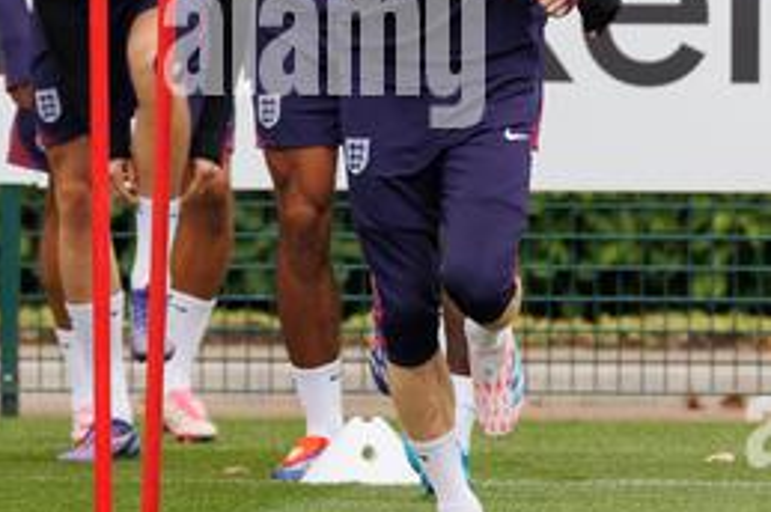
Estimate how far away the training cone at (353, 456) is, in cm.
1214.8
